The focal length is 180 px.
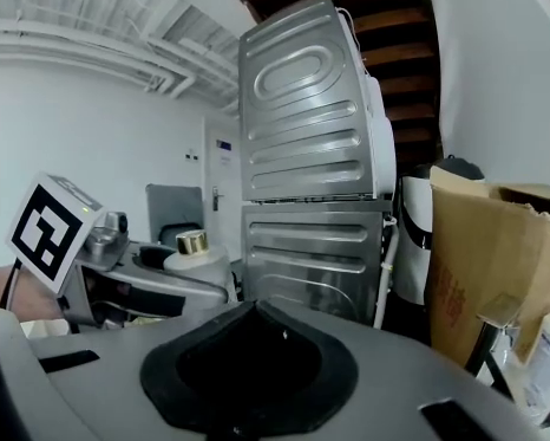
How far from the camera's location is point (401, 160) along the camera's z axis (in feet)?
5.828

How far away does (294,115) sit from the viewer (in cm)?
54.0

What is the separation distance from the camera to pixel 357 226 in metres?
0.485

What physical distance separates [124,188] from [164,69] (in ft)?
4.189

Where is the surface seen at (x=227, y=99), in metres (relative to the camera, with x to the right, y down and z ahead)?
(-0.668, -1.780, 2.243)

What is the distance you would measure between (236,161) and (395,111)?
7.106ft

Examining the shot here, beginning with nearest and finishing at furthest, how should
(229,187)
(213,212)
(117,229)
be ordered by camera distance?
(117,229)
(213,212)
(229,187)

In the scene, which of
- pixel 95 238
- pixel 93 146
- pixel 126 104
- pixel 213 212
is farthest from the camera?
pixel 213 212

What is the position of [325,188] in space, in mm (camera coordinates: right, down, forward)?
(150, -94, 520)

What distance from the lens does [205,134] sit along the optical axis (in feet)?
6.942

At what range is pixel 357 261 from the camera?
49.2 cm

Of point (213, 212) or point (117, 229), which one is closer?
point (117, 229)

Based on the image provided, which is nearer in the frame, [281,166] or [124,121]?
[281,166]

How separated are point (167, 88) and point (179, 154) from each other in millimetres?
779

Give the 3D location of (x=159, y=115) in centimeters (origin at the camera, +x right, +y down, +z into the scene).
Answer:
(-125.7, -117.9, 155.0)

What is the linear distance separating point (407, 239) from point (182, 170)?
86.08 inches

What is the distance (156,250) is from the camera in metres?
0.179

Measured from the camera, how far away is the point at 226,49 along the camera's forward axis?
1405 mm

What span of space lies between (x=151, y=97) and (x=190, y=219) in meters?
1.462

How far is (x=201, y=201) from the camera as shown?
6.274 feet

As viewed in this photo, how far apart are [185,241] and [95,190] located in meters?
1.734

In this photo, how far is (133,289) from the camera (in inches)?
4.15
